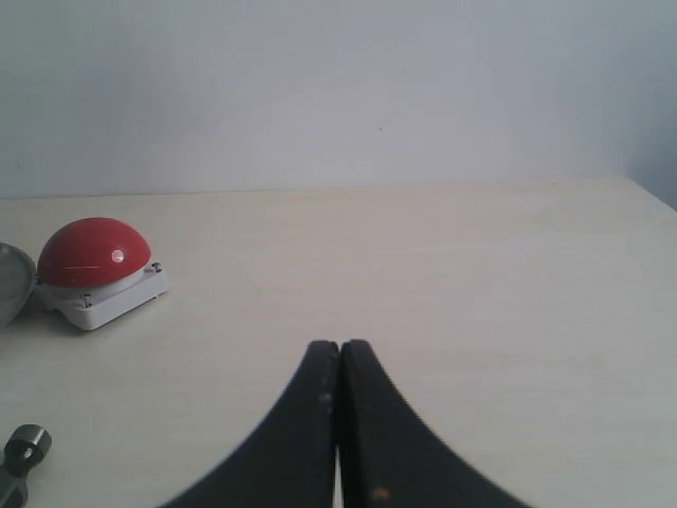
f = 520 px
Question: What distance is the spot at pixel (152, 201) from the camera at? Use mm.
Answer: Approximately 677 millimetres.

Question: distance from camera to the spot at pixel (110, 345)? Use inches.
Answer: Roughly 16.9 inches.

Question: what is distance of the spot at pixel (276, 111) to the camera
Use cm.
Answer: 64.5 centimetres, roughly.

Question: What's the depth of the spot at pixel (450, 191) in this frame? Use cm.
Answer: Looks like 69.0 centimetres.

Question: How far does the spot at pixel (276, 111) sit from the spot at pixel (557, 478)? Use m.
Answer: Just about 0.490 metres.

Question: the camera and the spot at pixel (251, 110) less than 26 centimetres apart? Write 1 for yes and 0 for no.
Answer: 0

